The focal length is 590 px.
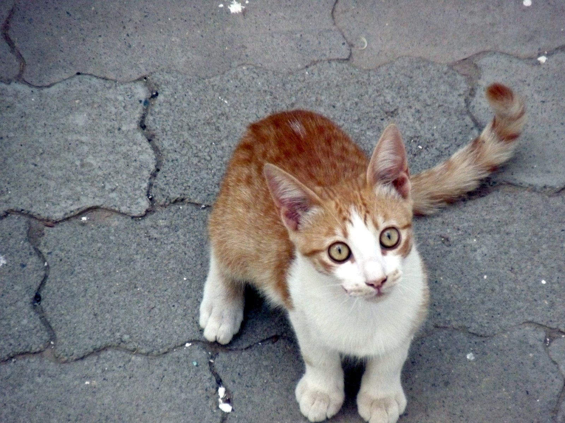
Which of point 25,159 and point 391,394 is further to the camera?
point 25,159

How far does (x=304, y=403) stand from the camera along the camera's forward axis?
7.13 ft

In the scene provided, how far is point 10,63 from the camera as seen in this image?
10.1 ft

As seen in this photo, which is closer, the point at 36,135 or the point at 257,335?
the point at 257,335

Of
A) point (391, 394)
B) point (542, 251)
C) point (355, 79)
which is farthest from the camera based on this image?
point (355, 79)

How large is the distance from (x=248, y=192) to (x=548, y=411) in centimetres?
137

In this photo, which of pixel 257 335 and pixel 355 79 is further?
pixel 355 79

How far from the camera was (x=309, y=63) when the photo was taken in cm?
318

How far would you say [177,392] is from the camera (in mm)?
2270

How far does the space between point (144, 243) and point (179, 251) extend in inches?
6.3

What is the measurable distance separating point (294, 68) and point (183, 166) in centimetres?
83

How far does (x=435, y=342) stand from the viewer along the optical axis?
7.73 feet

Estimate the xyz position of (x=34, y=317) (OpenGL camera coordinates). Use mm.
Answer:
(-1018, -435, -2432)

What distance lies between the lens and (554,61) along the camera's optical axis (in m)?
3.12

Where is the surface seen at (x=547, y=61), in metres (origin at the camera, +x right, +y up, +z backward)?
(1.40, 0.79, -3.13)

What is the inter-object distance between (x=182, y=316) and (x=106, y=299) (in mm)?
335

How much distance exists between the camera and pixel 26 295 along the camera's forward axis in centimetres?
248

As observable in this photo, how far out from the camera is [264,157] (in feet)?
7.38

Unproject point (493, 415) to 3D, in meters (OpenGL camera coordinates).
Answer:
(0.78, -0.75, -2.18)

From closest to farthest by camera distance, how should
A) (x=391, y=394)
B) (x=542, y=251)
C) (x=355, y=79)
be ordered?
(x=391, y=394)
(x=542, y=251)
(x=355, y=79)

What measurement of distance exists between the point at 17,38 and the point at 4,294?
4.84ft

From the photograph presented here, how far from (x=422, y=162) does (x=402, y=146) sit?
1.12 meters

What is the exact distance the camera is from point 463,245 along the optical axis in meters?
2.59
